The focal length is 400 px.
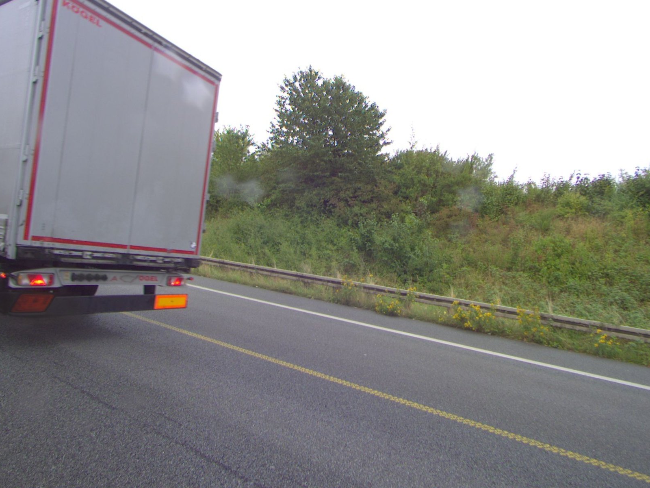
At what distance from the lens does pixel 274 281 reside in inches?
598

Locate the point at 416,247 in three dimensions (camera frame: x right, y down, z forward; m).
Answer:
(4.01, 0.15, 17.73)

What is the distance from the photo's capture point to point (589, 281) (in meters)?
14.7

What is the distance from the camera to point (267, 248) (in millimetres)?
18295

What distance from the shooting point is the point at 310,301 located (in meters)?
12.6

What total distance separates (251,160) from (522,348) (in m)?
22.7

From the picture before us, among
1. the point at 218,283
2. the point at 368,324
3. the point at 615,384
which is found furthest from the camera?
the point at 218,283

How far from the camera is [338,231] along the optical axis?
20.2m

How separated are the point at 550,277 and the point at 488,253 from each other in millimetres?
2445

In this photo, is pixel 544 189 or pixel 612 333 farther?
pixel 544 189

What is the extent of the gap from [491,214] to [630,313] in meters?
8.79

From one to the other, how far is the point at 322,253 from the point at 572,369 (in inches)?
508

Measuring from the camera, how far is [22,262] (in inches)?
156

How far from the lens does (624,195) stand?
18.6 meters

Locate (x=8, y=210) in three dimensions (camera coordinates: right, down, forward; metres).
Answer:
(-3.26, -0.33, 4.07)

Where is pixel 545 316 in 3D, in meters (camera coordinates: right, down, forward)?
(5.86, 1.86, 10.75)

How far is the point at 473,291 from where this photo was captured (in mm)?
15726

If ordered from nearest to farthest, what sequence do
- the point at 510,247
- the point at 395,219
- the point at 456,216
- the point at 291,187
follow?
the point at 510,247
the point at 456,216
the point at 395,219
the point at 291,187

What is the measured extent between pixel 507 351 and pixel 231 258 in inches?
521

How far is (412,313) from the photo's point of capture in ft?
40.1

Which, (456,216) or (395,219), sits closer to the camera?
(456,216)

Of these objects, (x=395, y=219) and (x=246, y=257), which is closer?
(x=246, y=257)

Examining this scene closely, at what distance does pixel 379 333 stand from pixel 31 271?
21.0 ft
